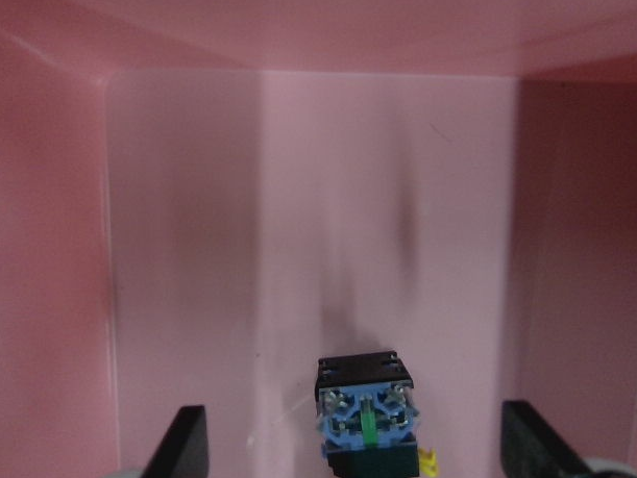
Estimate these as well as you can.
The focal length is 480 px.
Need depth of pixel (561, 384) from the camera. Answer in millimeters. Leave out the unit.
198
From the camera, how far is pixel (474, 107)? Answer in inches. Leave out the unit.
7.2
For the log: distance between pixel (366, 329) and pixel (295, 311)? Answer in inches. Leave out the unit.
1.2
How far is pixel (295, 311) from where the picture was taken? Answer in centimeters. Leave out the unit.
19.2
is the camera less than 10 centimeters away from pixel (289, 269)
nope
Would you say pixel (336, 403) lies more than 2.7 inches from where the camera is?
yep
